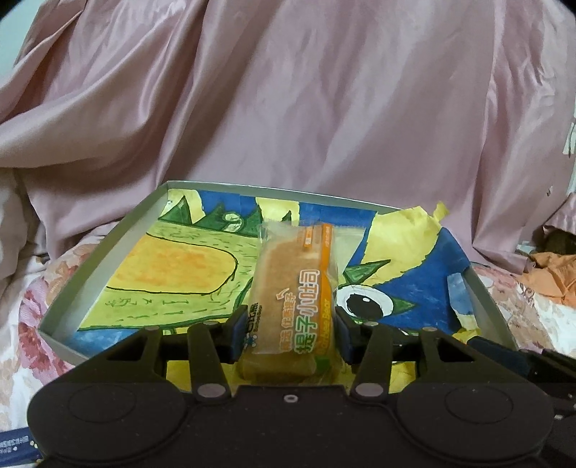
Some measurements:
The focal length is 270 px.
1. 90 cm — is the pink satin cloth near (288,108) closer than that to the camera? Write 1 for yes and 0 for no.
1
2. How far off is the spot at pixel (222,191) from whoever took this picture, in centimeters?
32.9 cm.
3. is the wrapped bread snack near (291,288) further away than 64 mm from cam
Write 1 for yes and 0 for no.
1
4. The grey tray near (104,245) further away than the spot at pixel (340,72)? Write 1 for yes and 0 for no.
0
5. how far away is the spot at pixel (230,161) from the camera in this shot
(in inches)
16.2 in.
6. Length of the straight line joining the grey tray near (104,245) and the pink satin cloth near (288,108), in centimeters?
32.2 cm.
